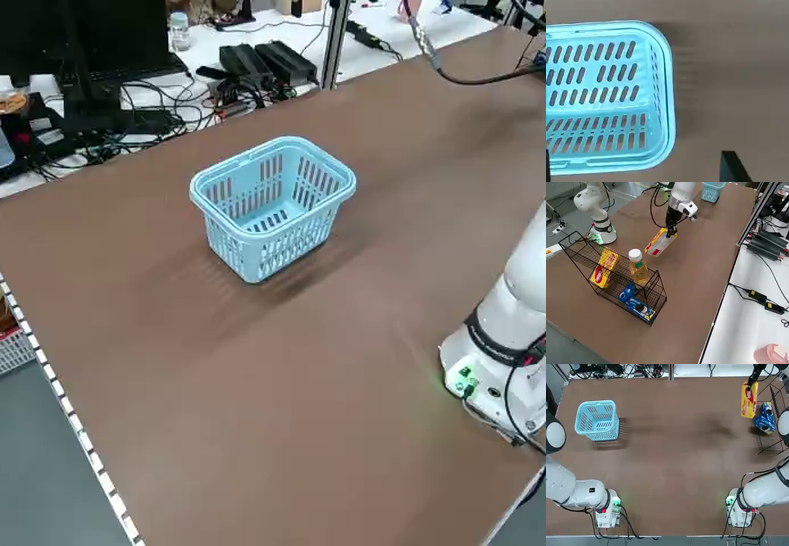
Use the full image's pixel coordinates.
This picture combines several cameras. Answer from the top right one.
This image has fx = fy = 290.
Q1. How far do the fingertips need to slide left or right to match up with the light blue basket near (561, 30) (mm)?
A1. 127 millimetres to the left

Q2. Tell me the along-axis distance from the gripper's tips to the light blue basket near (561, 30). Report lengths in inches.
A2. 10.6 inches

